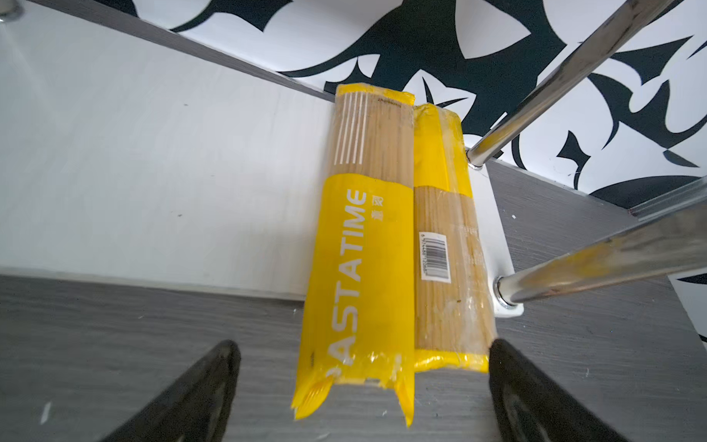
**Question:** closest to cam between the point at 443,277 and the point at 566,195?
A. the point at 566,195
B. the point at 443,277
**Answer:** B

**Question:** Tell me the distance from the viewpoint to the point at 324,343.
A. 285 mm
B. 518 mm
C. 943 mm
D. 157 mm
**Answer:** D

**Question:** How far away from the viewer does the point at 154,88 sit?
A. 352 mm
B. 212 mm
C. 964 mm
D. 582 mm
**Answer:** B

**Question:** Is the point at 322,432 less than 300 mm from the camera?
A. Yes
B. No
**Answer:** A

